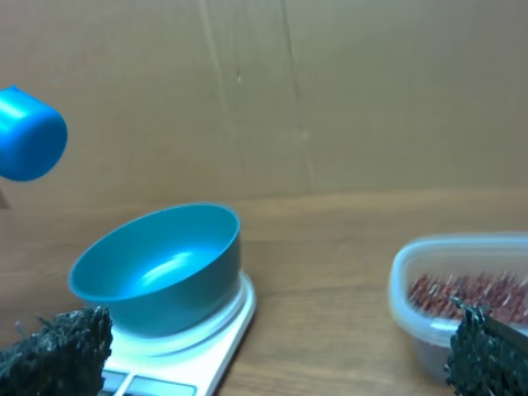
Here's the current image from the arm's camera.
Left or right: which way must the jaws travel to line up with the white scale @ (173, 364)?
Answer: left
Compute the lateral displacement of the bright blue bowl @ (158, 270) from the center of the fingertips. I need it in centimeters. Roughly is fine. Count right as positive.
Answer: -15
How far should I advance the hand so its fingertips are level with the white scale, in centimeters? Roughly is fine.
Answer: 15
Along the direction of approach, how far does the bright blue bowl lie ahead of the tips, in centimeters? Roughly is fine.
Answer: 27
Looking at the wrist camera feed, what's the up/down separation between the white scale and the gripper's pointing line, in centimeters? Roughly is fine. Use signs: + is down.
Answer: +20
